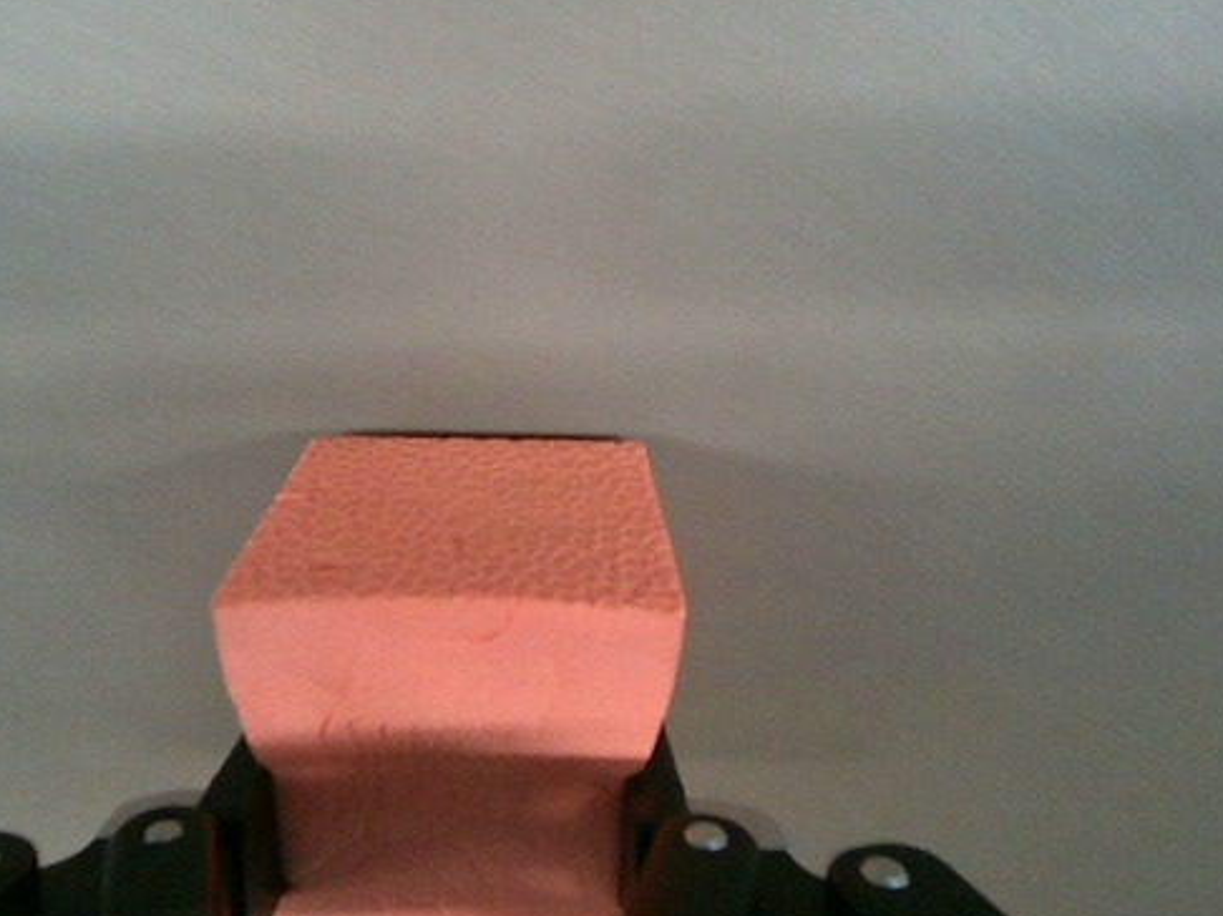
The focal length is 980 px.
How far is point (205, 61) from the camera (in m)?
0.165
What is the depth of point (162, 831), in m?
0.115
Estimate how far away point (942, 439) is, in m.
0.180
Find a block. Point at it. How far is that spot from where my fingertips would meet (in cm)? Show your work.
Where the fingertips would meet: at (460, 787), depth: about 16.4 cm
Block: at (449, 610), depth: about 12.5 cm
Forward = object depth - fingertip depth = 12.5 - 16.4 = -3.9 cm
Right of the fingertips: about 0.1 cm
Down from the fingertips: about -3.8 cm
Total distance = sqrt(forward^2 + right^2 + down^2) = sqrt((-3.9)^2 + 0.1^2 + (-3.8)^2) = 5.4 cm
